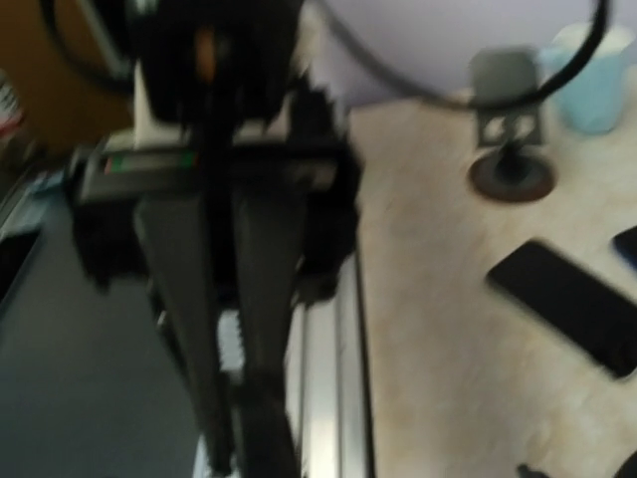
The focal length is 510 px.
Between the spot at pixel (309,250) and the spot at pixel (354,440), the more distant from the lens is the spot at pixel (354,440).
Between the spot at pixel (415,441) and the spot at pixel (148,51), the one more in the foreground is the spot at pixel (148,51).
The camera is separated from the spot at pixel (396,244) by 489 mm.
